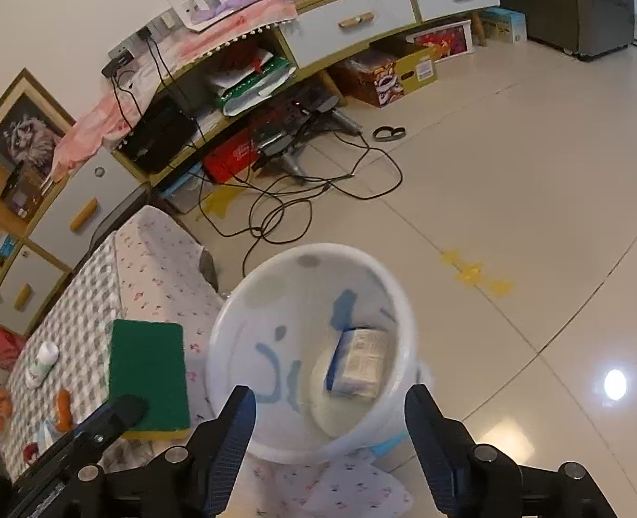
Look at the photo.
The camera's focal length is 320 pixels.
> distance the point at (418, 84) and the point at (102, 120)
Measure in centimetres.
100.6 centimetres
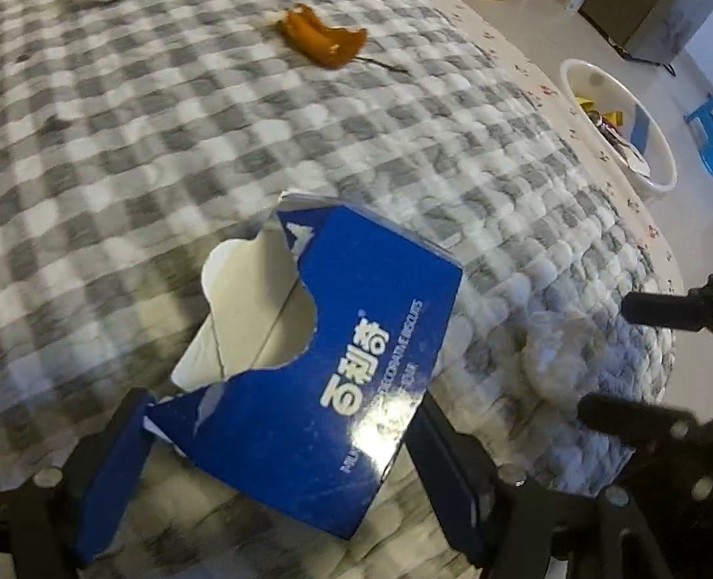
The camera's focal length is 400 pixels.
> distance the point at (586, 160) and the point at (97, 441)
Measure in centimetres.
35.3 centimetres
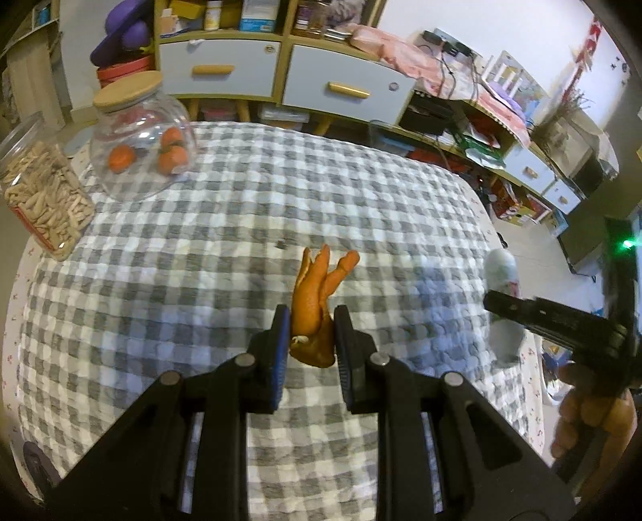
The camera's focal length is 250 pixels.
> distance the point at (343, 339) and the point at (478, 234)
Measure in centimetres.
37.3 centimetres
